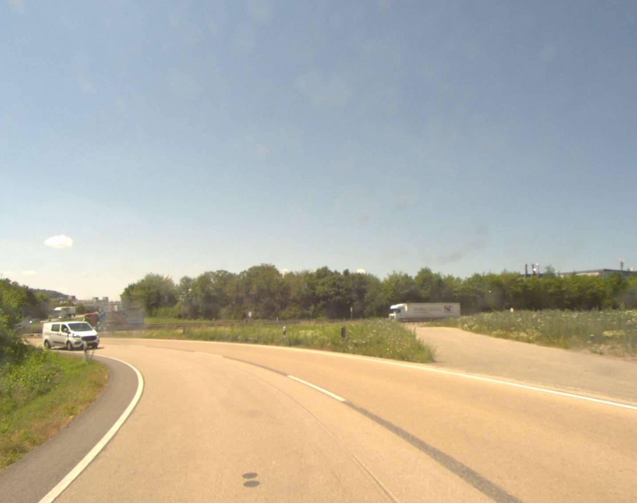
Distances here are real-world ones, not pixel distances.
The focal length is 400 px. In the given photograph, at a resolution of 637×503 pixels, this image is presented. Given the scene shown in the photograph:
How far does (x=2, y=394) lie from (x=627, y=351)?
1865 centimetres

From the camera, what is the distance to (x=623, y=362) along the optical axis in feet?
42.6

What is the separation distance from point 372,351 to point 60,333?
2226 cm

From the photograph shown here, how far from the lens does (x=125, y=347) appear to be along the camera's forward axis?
2660cm

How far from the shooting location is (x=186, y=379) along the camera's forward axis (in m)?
11.6

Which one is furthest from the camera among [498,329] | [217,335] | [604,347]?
[217,335]

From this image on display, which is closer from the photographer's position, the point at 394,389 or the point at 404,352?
the point at 394,389

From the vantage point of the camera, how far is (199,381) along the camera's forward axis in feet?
36.7

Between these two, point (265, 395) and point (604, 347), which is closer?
point (265, 395)

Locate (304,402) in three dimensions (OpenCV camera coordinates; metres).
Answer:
(-0.32, 3.11, 7.91)

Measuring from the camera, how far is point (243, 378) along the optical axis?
11485mm

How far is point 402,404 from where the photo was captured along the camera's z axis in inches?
298

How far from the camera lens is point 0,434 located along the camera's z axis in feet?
19.2

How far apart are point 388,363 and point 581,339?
9174 mm

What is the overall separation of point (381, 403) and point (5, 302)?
16.2m

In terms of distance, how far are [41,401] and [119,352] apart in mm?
15126

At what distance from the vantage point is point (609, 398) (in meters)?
7.75

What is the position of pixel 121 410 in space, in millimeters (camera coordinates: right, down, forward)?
(-4193, 3312, 7672)

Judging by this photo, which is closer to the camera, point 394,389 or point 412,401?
point 412,401

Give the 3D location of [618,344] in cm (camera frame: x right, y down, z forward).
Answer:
(1006, 327, 1453)

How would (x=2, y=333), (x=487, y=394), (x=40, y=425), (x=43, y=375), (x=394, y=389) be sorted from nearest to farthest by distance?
(x=40, y=425)
(x=487, y=394)
(x=394, y=389)
(x=43, y=375)
(x=2, y=333)

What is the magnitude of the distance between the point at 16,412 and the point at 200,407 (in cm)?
456

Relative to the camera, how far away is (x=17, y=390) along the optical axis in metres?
8.49
